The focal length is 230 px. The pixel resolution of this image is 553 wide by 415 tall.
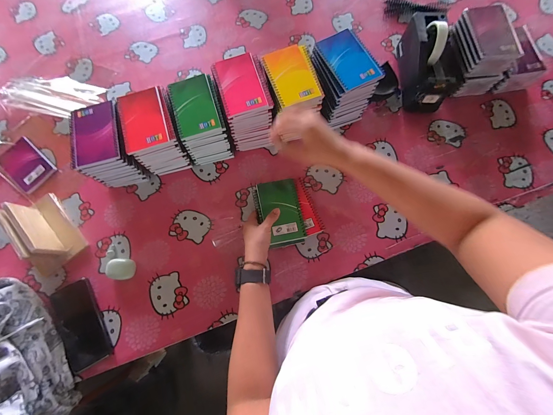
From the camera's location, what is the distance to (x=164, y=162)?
0.508m

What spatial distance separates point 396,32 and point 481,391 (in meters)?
0.785

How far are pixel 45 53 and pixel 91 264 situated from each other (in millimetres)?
606

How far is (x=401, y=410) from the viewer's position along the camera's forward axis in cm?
17.9

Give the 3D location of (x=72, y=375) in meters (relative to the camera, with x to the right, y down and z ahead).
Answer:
(-0.387, 0.318, 0.443)

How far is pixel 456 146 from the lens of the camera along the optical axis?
1.807ft

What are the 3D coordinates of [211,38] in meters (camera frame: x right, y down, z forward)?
(-0.179, -0.464, 0.644)

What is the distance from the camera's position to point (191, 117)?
0.457 metres

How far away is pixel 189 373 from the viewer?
1218mm

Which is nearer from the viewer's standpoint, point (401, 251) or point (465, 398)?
point (465, 398)

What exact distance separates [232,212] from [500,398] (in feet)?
1.507

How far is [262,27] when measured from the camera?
655 millimetres

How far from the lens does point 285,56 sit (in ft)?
1.565

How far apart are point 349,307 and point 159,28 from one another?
2.758 ft

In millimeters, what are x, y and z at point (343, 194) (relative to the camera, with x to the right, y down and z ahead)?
(151, -28, 527)

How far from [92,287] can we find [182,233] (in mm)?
206

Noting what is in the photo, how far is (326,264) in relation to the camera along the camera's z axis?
1.626 feet

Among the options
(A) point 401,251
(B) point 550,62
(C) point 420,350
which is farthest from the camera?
(B) point 550,62

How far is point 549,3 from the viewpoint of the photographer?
645 mm

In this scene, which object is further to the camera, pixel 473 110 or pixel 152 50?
pixel 152 50

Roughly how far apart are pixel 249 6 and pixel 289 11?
117 mm

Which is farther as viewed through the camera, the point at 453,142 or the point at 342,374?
the point at 453,142

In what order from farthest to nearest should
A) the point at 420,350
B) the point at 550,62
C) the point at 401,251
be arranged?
the point at 550,62
the point at 401,251
the point at 420,350
